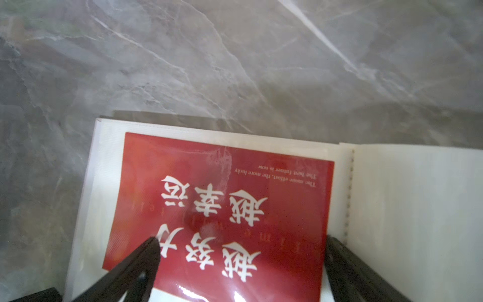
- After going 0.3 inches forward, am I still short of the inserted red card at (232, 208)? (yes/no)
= Yes
